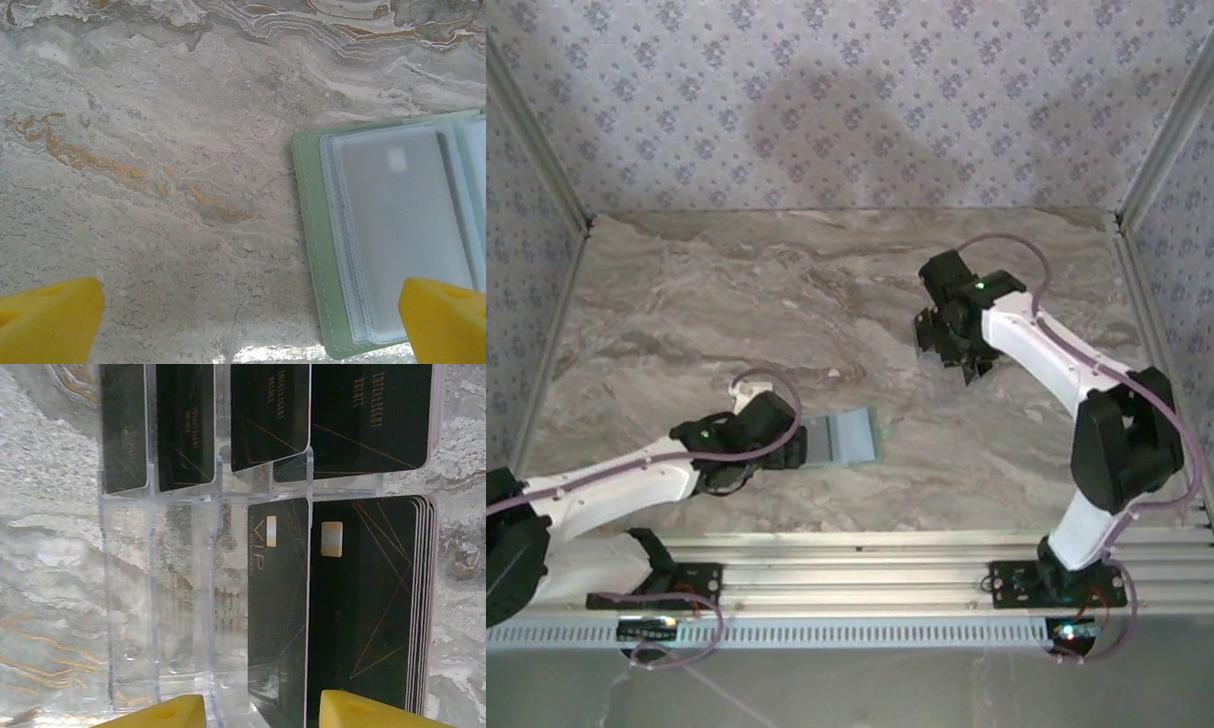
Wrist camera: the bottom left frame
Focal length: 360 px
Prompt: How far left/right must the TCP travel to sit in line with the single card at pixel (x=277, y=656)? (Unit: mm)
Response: 5 millimeters to the right

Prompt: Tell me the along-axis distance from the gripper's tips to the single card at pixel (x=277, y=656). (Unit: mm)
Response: 34 millimeters

